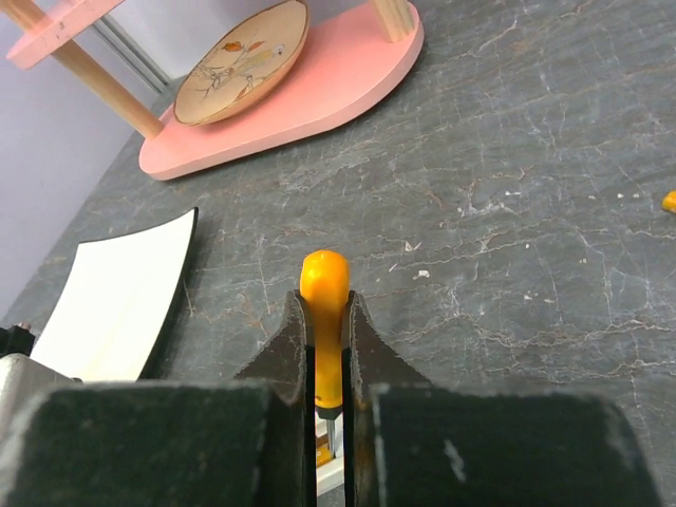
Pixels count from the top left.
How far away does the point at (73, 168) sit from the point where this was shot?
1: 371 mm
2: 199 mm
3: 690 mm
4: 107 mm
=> 3
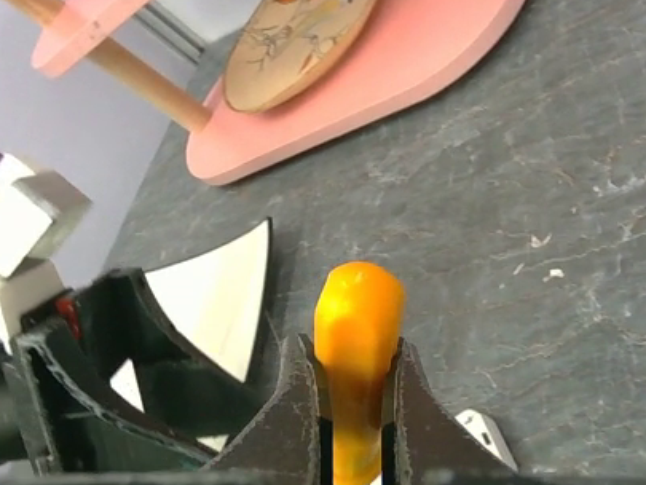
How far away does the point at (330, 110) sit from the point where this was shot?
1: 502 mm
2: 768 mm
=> 1
